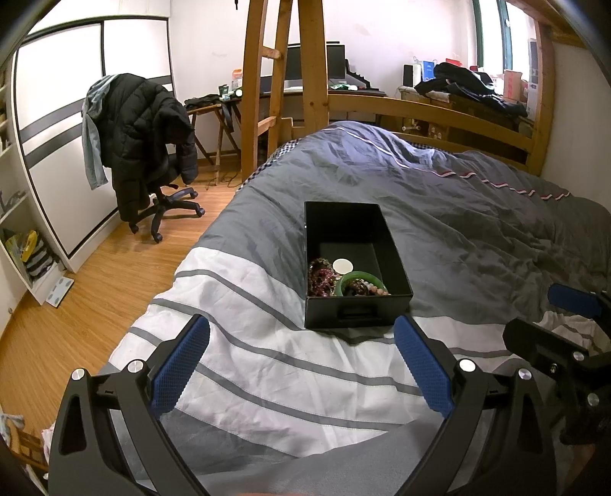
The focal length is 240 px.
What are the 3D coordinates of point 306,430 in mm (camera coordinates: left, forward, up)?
(-3, 174, -164)

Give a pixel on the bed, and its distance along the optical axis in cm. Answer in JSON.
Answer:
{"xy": [458, 214], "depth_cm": 39.0}

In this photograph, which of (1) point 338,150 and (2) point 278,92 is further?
(2) point 278,92

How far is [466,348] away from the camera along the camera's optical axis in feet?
0.72

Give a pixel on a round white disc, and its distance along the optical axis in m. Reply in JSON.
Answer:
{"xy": [343, 265], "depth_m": 0.341}

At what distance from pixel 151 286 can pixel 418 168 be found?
1275 millimetres

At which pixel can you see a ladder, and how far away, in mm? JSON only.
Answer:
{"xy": [277, 76], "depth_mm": 690}

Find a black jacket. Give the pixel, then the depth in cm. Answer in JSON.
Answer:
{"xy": [141, 141], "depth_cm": 88.0}

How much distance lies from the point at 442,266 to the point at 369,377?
0.724 ft

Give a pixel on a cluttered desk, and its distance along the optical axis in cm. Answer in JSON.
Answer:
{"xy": [336, 88], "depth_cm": 139.0}

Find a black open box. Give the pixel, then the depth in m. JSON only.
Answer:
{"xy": [359, 322], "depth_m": 0.261}

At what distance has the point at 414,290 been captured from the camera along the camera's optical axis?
0.973ft

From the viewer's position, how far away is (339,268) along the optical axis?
1.106 feet

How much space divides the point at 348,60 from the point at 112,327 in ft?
8.14

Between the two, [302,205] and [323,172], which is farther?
[323,172]

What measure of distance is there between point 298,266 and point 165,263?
3.718 ft

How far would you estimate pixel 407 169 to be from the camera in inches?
22.87

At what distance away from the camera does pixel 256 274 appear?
0.28 meters

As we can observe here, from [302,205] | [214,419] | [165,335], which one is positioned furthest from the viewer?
[302,205]

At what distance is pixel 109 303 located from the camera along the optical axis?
36.57 inches

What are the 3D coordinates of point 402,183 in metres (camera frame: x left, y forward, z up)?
(-0.241, 0.521, 0.172)

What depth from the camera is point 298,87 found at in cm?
158.0

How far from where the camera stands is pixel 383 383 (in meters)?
0.20
